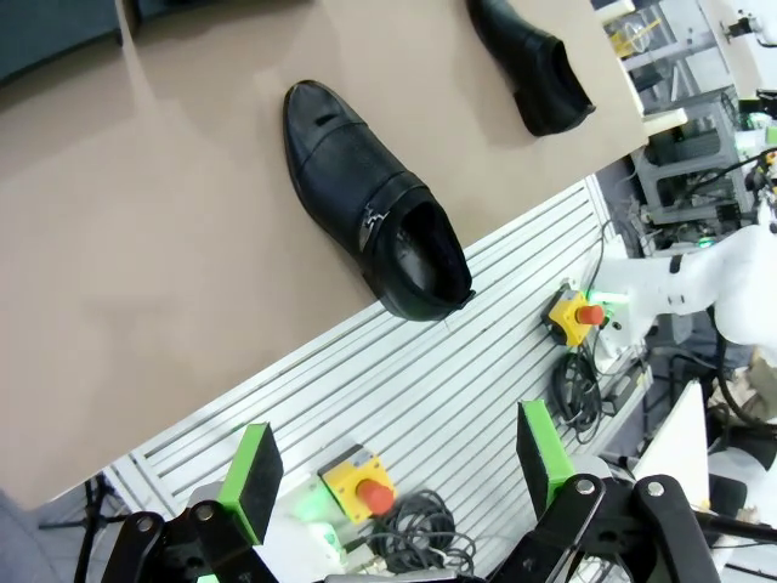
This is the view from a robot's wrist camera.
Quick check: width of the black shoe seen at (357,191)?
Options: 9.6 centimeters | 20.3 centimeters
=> 9.6 centimeters
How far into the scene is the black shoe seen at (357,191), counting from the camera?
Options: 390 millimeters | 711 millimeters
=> 390 millimeters
